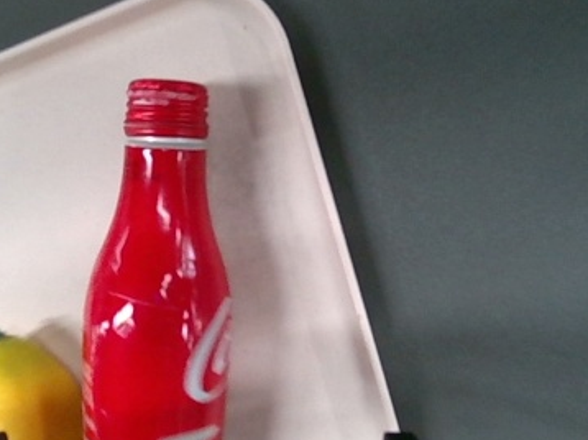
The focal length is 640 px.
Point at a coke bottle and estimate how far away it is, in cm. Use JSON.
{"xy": [156, 373], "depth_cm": 19.1}
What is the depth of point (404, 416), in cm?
21.8
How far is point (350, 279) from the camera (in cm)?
21.6
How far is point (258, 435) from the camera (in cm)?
23.3
